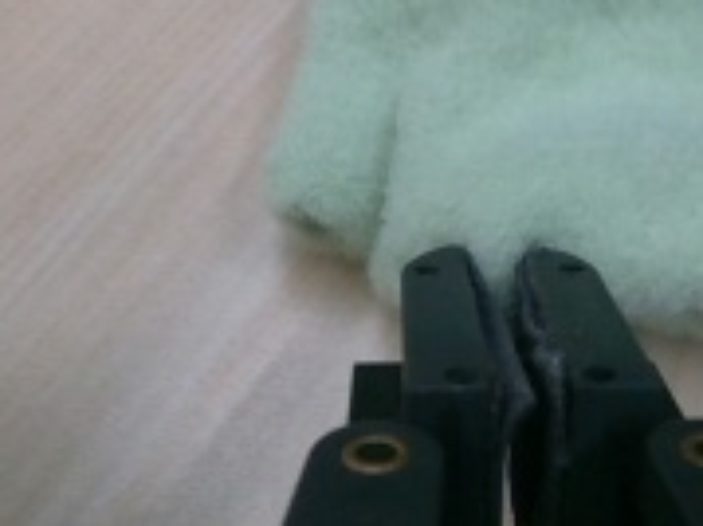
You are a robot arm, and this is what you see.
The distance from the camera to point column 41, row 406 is 124 mm.
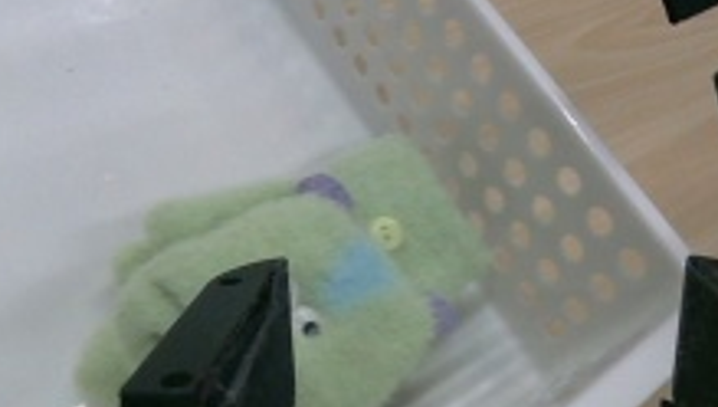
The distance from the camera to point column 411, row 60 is 250 mm.
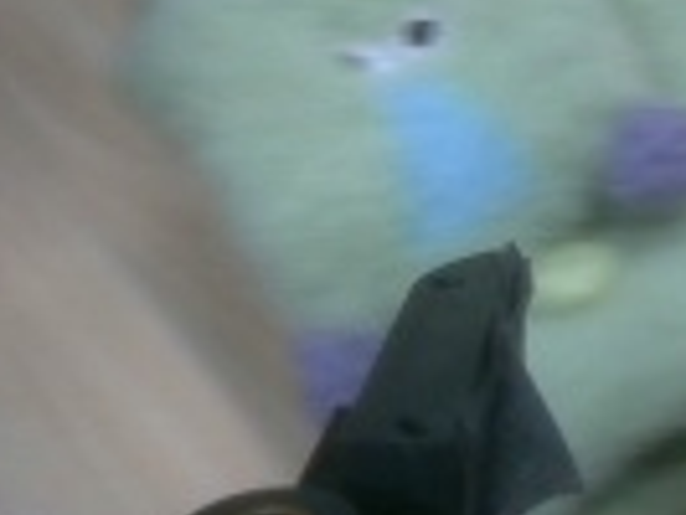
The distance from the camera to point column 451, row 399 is 74 mm.
